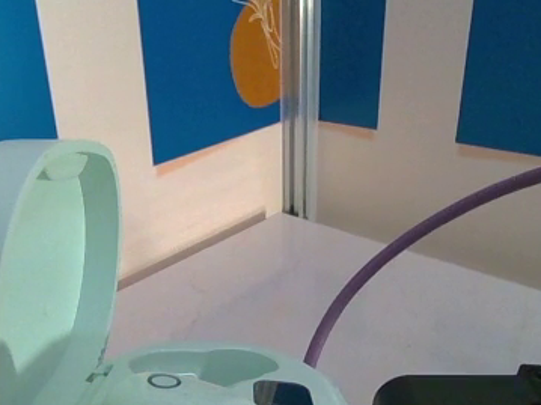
The range from the camera to pixel x=73, y=276 is 9.8 centimeters.
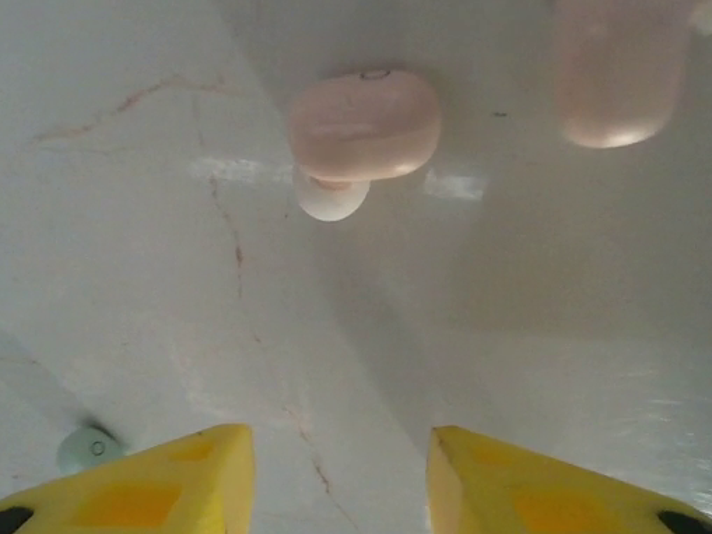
The range from the camera to pixel x=709, y=428 is 10.7 centimeters.
